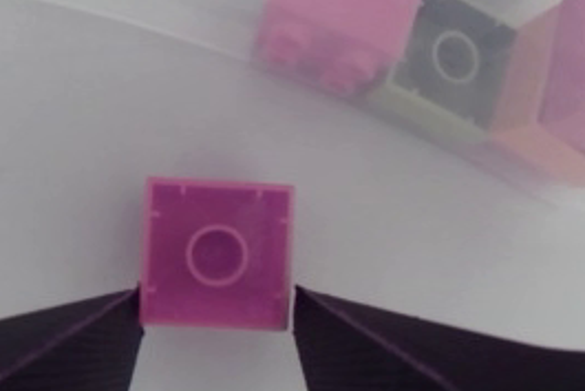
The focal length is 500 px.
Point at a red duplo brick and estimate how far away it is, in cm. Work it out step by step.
Position in the image: (217, 252)
Endpoints: (145, 251), (290, 258)
Size in pixels = √((290 − 145)² + (258 − 251)²) = 145 px
Physical size ≈ 3.8 cm
Distance = focal length × physical size ÷ size in pixels = 500 × 3.8 ÷ 145 = 13.1 cm
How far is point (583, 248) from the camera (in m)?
0.131
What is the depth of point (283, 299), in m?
0.127
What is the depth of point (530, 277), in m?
0.129
